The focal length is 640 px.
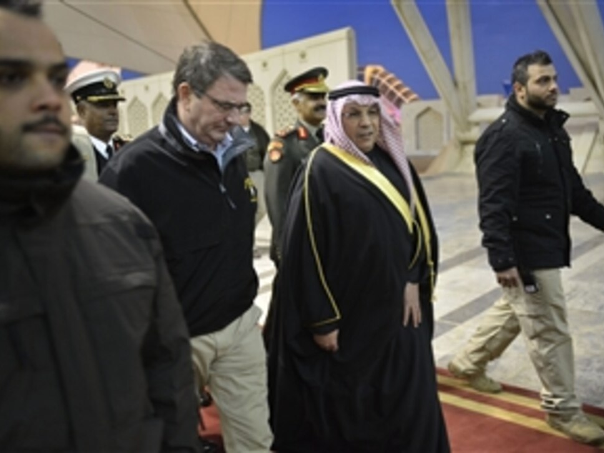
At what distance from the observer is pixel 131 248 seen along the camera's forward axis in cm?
116

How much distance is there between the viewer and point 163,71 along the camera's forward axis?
20.3 m

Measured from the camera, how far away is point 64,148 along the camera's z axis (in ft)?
3.30

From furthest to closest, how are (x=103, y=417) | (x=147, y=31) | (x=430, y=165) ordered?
(x=147, y=31), (x=430, y=165), (x=103, y=417)

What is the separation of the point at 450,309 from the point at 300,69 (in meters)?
5.65

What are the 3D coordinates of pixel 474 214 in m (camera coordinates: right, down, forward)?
(2.36, -0.16, 8.75)

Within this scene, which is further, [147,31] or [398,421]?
[147,31]

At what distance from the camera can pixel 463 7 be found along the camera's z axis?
1255cm

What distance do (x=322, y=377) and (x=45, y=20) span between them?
1.82 meters

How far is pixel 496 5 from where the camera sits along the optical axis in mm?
41462

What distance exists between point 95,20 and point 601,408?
56.9ft

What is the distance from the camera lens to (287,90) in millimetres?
3990

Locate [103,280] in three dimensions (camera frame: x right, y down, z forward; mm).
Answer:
(-335, 91, 1080)

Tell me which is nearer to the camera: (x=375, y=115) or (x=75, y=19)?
(x=375, y=115)

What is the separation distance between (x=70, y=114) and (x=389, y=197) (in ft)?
5.04

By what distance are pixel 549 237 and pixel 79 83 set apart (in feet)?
7.29

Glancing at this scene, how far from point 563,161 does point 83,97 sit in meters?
2.18

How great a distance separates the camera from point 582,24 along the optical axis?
35.1 ft

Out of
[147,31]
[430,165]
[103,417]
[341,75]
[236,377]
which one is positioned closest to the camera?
[103,417]

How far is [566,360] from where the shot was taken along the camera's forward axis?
8.96ft

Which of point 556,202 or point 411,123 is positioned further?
point 411,123

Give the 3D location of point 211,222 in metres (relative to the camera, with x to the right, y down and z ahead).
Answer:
(-0.29, -0.01, 2.05)

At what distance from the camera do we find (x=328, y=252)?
8.03 ft
